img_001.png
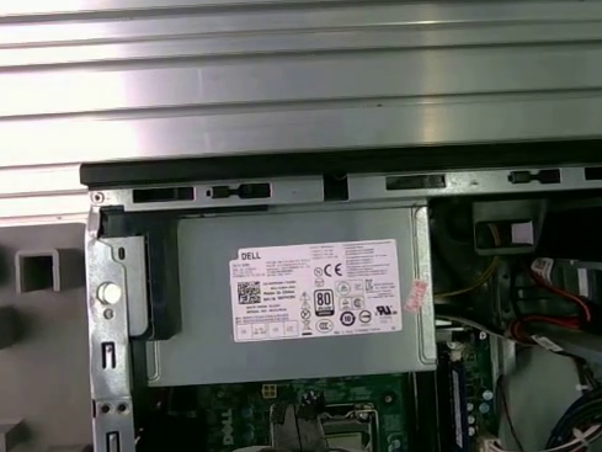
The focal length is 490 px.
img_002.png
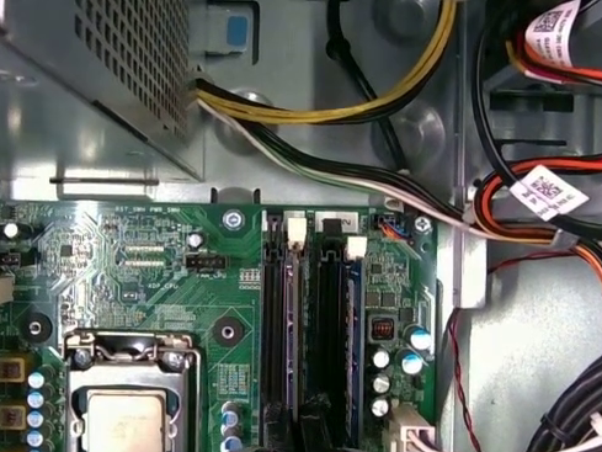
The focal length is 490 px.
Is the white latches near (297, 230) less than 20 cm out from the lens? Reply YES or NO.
YES
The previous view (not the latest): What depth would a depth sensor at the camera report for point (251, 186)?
21.3 cm
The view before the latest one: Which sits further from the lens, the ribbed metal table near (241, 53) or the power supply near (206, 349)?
the ribbed metal table
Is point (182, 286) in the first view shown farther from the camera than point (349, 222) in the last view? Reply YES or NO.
YES
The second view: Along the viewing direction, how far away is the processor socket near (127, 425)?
17.8 cm
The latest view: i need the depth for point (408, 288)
19.1 cm
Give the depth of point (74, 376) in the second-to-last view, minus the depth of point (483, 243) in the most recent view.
15.9 cm
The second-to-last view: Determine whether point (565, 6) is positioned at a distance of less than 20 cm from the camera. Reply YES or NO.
NO
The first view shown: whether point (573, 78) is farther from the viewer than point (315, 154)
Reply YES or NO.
YES
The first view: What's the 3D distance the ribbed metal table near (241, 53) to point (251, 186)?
21.1 cm
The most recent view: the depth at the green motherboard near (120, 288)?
18.4 cm
